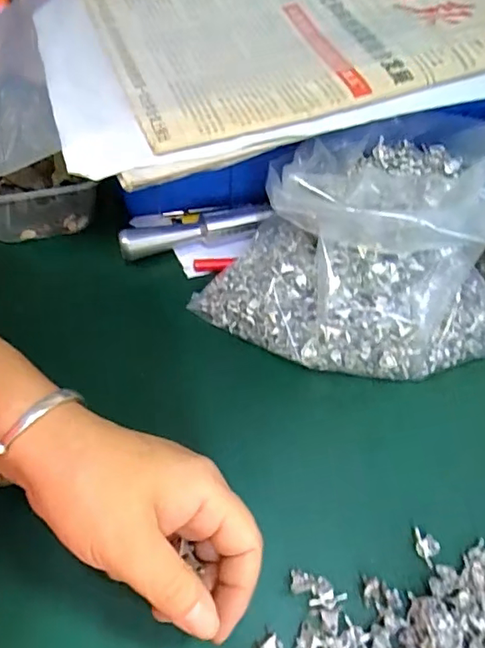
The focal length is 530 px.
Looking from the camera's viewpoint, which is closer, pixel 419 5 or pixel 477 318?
pixel 477 318

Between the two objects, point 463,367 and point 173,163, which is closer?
point 173,163

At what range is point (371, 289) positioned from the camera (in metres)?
0.321

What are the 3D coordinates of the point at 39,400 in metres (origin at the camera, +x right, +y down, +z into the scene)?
(-0.090, 0.034, 0.229)

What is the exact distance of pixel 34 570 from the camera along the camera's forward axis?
27.2 centimetres

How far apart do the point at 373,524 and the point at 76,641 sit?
0.161 meters

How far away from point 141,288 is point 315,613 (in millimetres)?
233

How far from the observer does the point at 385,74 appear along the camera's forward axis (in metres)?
0.333

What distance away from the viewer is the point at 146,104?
1.028 feet

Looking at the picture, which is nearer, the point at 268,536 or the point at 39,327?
the point at 268,536

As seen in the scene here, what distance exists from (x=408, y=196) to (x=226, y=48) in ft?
0.599

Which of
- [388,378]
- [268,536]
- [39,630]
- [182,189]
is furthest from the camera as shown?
[182,189]

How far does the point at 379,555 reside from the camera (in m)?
0.281

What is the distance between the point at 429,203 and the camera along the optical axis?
1.032 feet

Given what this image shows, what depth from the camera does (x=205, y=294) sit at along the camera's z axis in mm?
355

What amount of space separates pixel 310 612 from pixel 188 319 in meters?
0.198

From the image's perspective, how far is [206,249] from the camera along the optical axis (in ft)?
1.255

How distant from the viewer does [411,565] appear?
278 mm

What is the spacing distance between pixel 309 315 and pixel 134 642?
0.200 m

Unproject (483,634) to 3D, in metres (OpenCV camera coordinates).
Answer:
(0.109, 0.141, 0.250)

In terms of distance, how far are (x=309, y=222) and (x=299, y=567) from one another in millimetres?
188

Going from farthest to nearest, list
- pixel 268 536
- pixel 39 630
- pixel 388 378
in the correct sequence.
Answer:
pixel 388 378, pixel 268 536, pixel 39 630

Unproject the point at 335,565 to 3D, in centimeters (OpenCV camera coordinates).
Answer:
(4.8, 12.4, 27.8)
